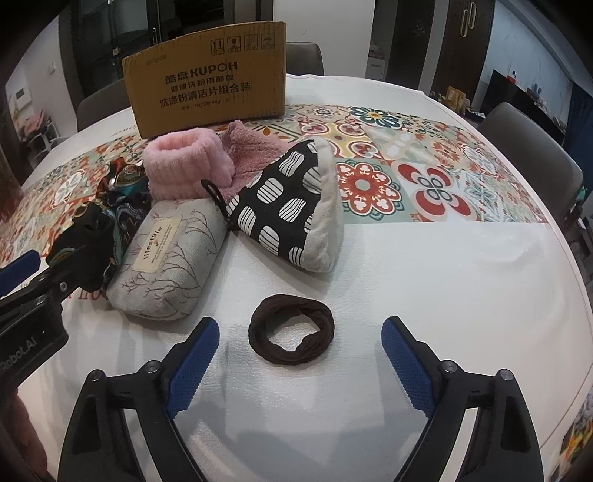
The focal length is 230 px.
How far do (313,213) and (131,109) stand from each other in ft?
2.338

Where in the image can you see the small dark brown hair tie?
(292, 332)

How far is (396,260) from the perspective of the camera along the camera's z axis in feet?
0.527

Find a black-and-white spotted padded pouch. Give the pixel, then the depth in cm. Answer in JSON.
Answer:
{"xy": [285, 208], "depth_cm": 13.7}

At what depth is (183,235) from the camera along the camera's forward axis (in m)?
0.131

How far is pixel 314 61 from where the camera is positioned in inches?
20.30

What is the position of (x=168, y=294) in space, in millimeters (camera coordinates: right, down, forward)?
(-71, 21, 108)

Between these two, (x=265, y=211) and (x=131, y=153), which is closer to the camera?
(x=265, y=211)

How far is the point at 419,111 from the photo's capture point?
1.277ft

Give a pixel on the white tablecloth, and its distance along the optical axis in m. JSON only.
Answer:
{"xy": [426, 297], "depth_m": 0.144}

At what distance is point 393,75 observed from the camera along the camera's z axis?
2.331 meters

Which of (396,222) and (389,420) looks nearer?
(389,420)

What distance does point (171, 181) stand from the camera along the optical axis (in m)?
0.154

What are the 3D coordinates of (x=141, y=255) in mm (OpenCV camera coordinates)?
(-113, 0, 135)

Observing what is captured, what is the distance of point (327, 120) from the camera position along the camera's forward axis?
295 mm

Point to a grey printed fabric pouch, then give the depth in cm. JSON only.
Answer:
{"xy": [171, 256], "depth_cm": 12.3}

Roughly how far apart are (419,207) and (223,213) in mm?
175

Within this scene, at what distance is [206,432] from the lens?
0.302 ft

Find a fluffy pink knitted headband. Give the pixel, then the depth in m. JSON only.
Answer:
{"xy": [187, 163], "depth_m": 0.144}

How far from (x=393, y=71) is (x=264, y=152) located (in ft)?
11.821

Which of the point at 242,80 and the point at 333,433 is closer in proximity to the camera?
the point at 333,433

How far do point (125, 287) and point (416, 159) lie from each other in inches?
12.92
